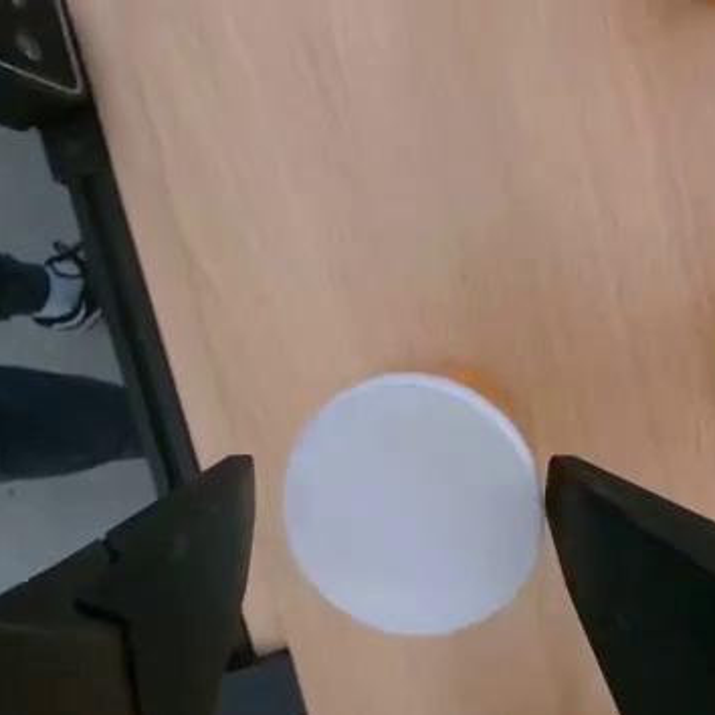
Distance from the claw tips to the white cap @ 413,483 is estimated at 10mm.
